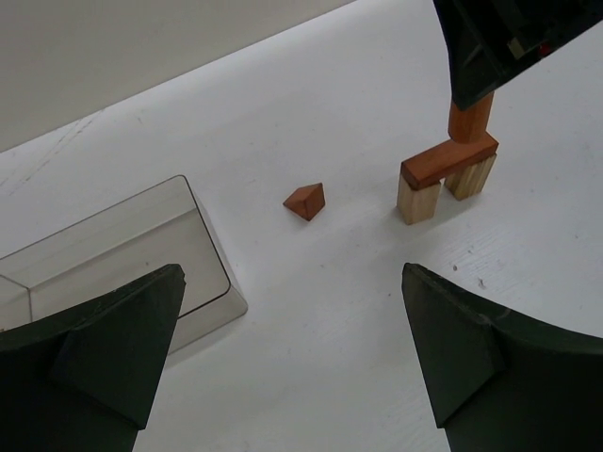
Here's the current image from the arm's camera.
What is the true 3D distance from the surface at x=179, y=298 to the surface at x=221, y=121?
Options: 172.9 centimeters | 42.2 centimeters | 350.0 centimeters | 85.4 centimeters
42.2 centimeters
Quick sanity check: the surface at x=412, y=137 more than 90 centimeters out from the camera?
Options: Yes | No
No
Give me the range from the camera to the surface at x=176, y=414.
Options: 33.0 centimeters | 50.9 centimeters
33.0 centimeters
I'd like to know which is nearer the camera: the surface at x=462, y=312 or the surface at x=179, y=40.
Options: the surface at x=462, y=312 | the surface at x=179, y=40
the surface at x=462, y=312
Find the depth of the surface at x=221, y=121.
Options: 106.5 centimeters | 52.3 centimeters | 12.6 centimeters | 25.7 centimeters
52.3 centimeters
